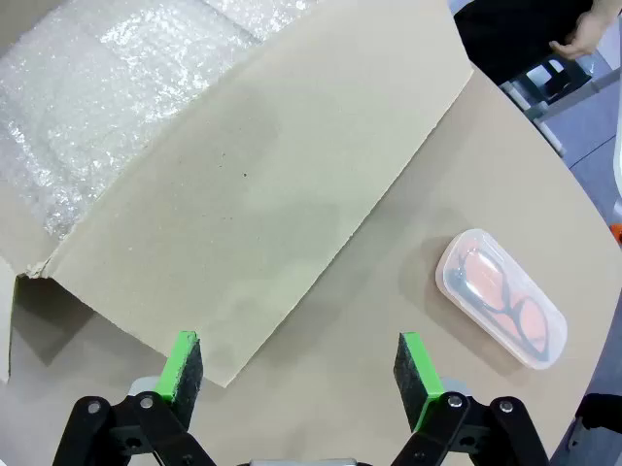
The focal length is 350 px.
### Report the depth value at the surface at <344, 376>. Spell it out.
two hundred forty-three millimetres

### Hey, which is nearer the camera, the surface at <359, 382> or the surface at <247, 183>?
the surface at <247, 183>

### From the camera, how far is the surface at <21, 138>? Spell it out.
two hundred four millimetres

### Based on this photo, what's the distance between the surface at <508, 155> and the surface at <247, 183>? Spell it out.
two hundred forty-nine millimetres

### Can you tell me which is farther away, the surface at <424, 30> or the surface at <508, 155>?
the surface at <508, 155>

